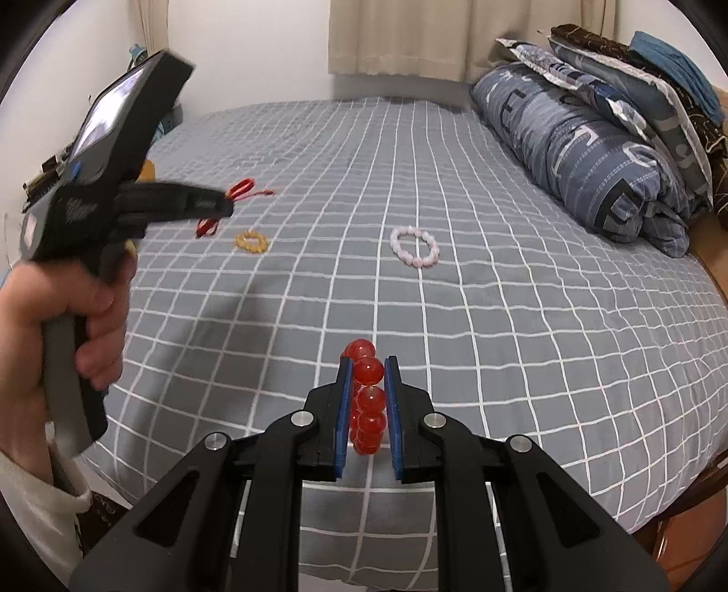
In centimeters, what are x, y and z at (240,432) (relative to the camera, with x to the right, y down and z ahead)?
(-10.5, 10.9, 18.9)

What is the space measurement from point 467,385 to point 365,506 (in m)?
0.135

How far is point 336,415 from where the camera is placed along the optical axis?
0.077m

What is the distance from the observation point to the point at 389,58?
745mm

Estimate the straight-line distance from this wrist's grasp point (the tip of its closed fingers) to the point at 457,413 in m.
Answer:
0.125

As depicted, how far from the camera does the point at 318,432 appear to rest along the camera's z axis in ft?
0.230

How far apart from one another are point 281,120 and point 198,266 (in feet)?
2.713

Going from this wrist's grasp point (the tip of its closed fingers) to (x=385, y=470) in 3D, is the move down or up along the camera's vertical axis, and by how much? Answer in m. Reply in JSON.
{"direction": "down", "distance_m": 0.091}

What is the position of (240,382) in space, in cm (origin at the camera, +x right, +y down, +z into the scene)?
(-11.7, 7.7, 22.3)

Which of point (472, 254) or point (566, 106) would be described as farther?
point (566, 106)

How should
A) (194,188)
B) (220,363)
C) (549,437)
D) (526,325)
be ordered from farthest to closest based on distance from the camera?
1. (526,325)
2. (220,363)
3. (549,437)
4. (194,188)

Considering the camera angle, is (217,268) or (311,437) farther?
(217,268)

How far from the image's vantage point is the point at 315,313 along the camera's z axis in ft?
0.924

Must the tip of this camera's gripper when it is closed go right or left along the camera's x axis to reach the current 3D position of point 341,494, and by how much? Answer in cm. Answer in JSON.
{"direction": "left", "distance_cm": 2.2}

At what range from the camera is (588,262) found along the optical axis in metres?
0.337

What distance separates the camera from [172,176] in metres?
0.623

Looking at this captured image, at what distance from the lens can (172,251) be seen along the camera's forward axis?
35.4 centimetres

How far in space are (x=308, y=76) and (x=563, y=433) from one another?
53.53 inches

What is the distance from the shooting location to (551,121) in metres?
0.457

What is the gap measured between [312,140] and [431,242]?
605 millimetres

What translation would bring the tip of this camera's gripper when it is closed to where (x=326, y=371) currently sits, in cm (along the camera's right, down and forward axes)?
(-4.1, 3.0, 11.1)

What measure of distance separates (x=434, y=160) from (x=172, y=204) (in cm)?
66.1

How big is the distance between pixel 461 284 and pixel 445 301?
0.120 feet

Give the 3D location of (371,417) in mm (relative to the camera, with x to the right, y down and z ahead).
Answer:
(0, 53, 114)

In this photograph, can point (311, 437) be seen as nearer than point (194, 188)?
Yes

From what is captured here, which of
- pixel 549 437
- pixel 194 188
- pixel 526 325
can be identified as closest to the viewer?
pixel 194 188

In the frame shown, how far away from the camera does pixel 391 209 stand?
435mm
